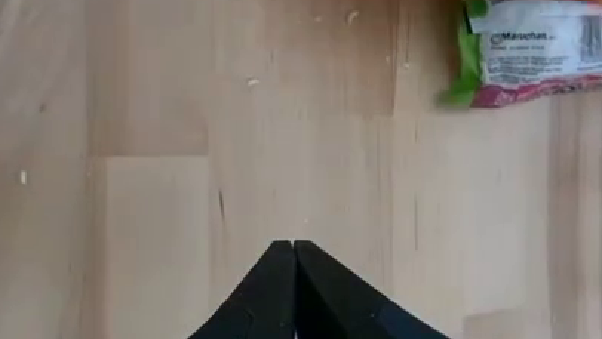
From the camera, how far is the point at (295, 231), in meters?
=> 0.211
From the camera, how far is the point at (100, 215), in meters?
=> 0.170
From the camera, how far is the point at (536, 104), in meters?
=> 0.284
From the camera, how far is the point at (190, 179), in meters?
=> 0.187
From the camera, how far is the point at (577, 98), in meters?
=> 0.302
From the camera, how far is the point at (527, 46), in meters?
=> 0.234
